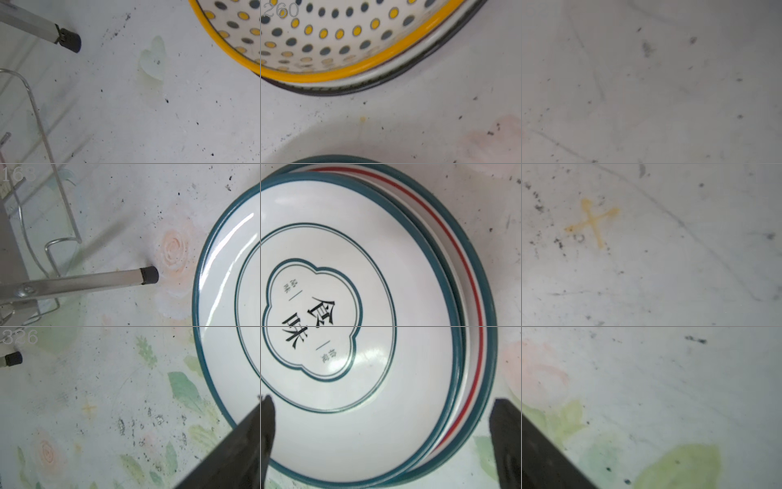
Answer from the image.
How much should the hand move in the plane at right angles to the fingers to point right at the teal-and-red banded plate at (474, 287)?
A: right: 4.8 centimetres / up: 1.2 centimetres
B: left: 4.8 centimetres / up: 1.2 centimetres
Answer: A
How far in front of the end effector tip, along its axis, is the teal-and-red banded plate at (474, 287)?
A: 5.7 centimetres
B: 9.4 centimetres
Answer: A
